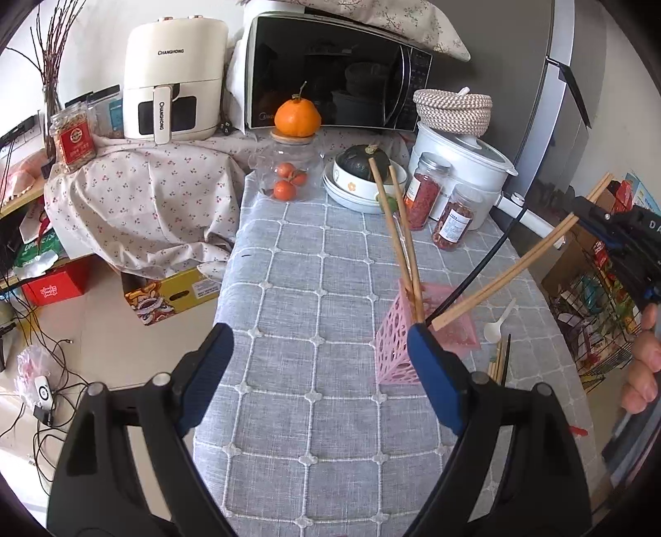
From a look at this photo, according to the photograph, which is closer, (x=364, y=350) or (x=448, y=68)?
(x=364, y=350)

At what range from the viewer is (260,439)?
7.63 inches

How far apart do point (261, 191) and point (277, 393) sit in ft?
1.23

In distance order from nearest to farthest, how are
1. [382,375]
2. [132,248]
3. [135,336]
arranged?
[382,375] → [132,248] → [135,336]

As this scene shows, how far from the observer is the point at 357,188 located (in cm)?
43.8

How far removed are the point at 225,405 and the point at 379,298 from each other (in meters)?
0.24

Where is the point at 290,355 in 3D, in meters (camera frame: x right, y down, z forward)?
(-0.032, 0.106, 0.267)

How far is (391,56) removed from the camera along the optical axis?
0.42m

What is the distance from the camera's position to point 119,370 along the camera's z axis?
456 mm

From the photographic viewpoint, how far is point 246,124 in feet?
1.46

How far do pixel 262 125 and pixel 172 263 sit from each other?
375 mm

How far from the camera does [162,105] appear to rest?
32.7cm

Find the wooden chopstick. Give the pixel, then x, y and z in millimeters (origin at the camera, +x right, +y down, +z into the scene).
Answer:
[408, 240], at (81, -18, 221)

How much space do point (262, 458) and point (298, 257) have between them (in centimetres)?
27.3

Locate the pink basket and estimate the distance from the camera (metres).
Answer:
(397, 331), 0.224 metres

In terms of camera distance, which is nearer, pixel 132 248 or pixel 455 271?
pixel 455 271

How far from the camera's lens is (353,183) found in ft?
1.44

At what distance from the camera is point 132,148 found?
1.264ft

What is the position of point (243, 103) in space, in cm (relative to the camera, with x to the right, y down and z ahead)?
(-14.8, -30.7, 41.8)
